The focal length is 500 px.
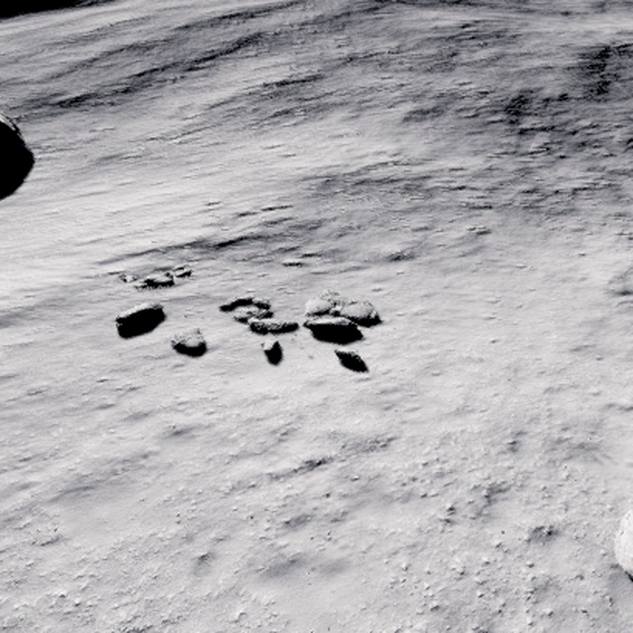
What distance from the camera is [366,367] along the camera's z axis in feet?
40.7

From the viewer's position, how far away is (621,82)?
126ft

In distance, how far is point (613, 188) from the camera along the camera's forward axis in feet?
81.9

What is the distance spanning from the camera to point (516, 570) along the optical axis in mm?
7270

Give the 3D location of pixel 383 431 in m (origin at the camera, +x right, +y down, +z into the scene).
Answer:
(1.39, 2.32, 10.17)

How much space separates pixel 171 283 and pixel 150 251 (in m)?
3.67

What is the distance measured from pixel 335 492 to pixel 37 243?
19.8 meters

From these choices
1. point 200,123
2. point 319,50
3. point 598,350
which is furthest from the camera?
point 319,50

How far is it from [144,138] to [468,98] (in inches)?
1078

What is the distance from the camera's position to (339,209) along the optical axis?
2309 centimetres

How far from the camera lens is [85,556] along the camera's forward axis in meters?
8.31

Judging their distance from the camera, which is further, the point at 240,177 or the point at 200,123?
the point at 200,123

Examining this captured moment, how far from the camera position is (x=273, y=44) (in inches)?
2437

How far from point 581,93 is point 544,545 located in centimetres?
4121

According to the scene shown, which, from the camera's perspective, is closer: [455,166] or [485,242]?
[485,242]

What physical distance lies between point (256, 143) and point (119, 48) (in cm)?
4855

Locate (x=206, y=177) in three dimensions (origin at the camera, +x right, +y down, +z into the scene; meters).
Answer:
(-6.41, -8.37, 30.13)

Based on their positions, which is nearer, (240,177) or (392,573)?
(392,573)

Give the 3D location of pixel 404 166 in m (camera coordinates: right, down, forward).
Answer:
(5.12, -8.70, 27.71)

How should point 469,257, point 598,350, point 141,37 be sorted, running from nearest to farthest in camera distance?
1. point 598,350
2. point 469,257
3. point 141,37

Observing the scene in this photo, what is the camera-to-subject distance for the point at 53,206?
2922cm

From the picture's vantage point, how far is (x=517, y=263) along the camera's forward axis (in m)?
17.9

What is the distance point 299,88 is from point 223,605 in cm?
4736
